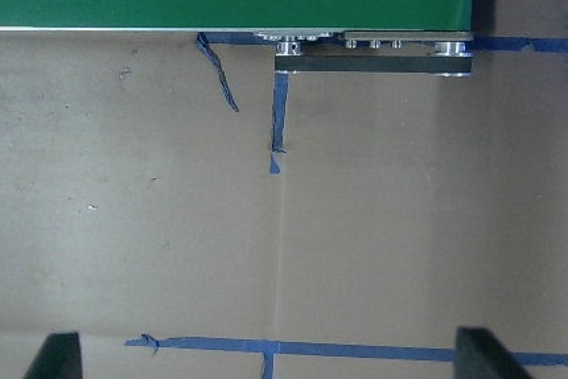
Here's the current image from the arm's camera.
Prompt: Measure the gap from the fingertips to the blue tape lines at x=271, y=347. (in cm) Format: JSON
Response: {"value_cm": 34.3}

